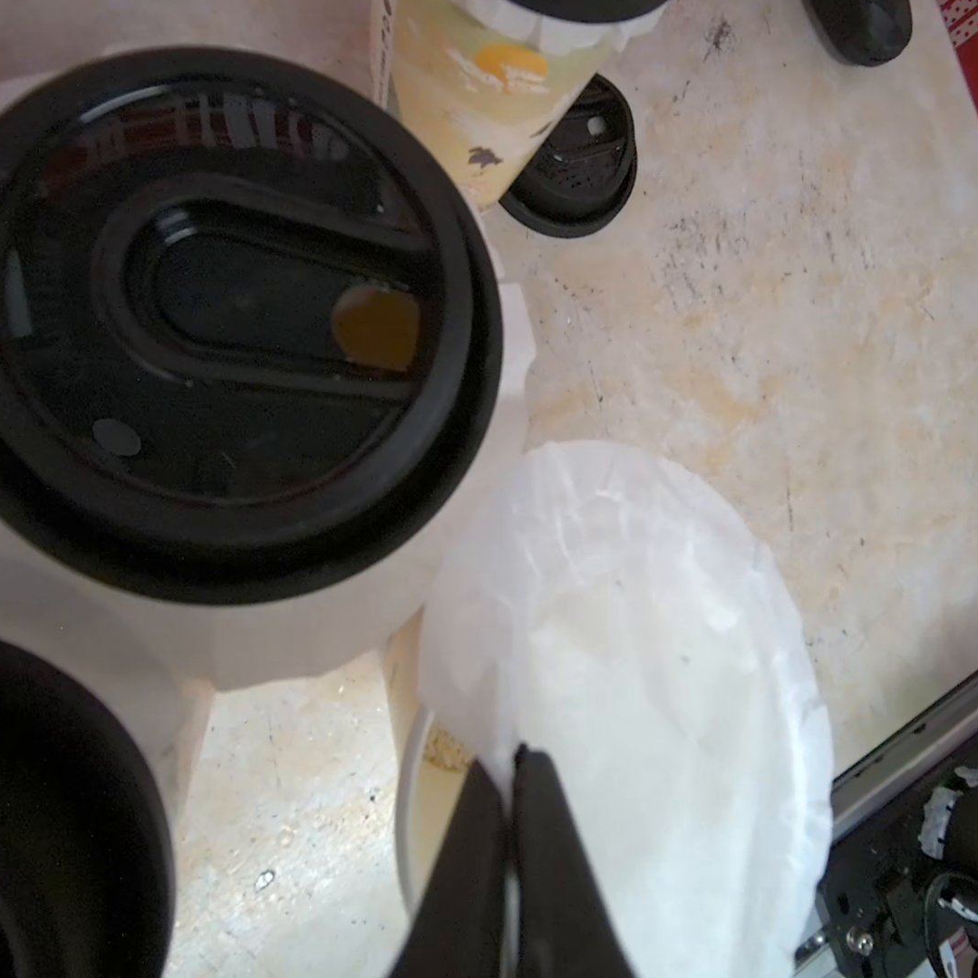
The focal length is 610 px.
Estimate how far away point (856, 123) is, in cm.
40.3
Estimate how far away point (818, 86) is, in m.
0.397
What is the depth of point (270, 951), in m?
0.246
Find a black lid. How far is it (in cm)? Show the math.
Location: (209, 327)
Edge pixels: (205, 49), (205, 602)
Size in the image = 602 - 49 = 553 px
Real size: about 7.9 cm
Depth = focal length * real size / size in the image = 610 * 7.9 / 553 = 8.7 cm
